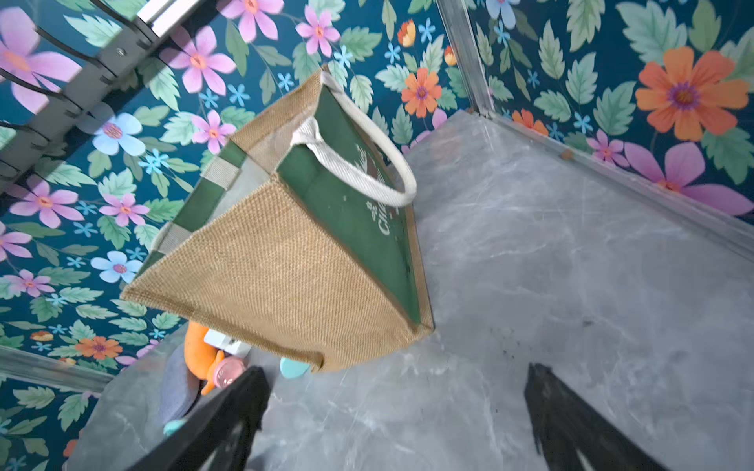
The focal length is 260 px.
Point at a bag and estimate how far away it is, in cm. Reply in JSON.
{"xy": [284, 259], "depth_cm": 19.4}
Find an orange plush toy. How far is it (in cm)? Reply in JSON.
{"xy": [202, 357], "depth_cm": 46.6}
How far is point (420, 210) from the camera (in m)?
0.449
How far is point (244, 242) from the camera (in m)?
0.181
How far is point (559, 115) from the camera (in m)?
0.407
